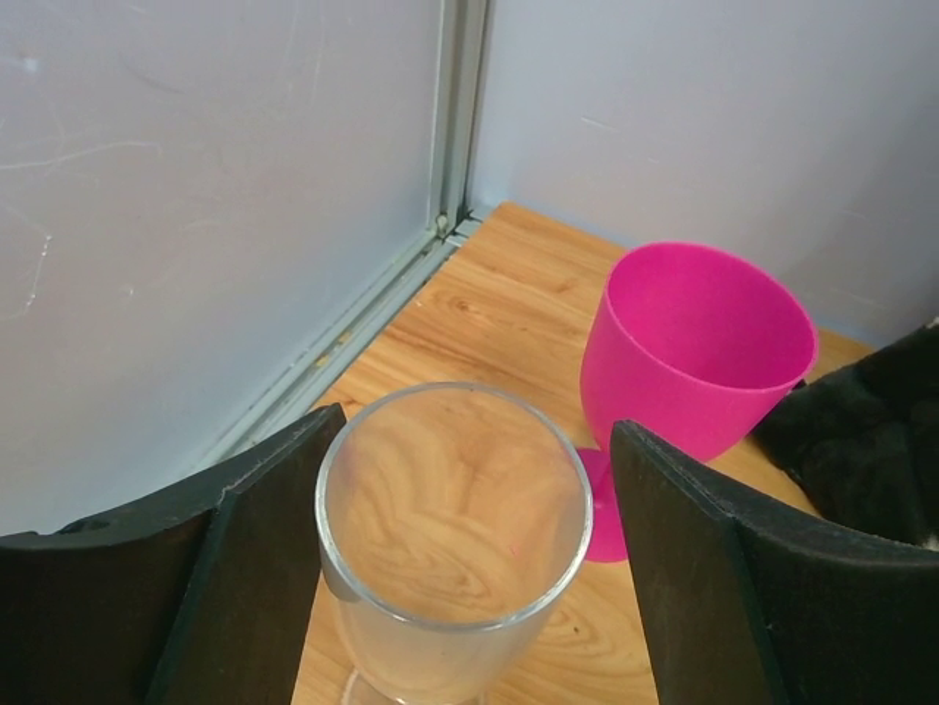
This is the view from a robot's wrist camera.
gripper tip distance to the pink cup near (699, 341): 6.5 inches
